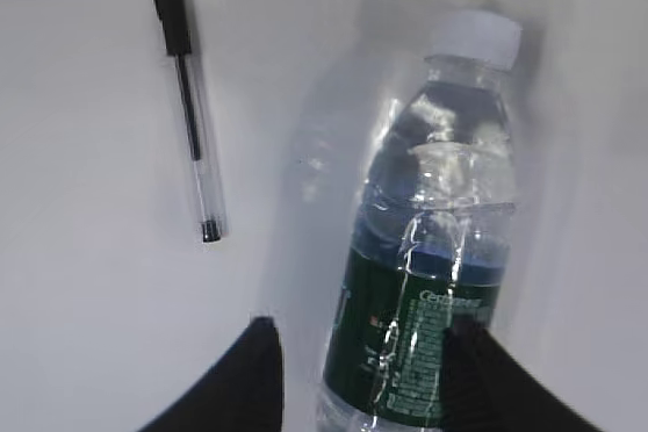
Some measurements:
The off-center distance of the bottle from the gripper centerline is 0.026 m right.
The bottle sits 0.196 m from the camera.
